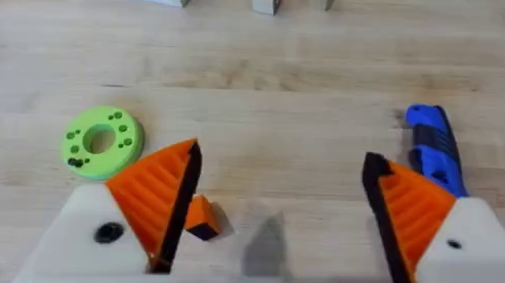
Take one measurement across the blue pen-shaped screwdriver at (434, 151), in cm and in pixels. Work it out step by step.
True span ~ 5.0 cm
Edges: (409, 156), (456, 147)
Apparent span = sqrt((456 - 409)**2 + (156 - 147)**2) = 48 px
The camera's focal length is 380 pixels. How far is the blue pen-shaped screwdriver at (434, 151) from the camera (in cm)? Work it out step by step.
Distance = focal length * true span / apparent span = 380 * 5.0 / 48 = 39.6 cm
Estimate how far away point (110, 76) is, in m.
0.487
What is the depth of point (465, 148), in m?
0.440
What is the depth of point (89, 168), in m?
0.419
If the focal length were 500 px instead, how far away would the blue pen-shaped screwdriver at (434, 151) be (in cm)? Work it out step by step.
Distance = focal length * true span / apparent span = 500 * 5.0 / 48 = 52.1 cm
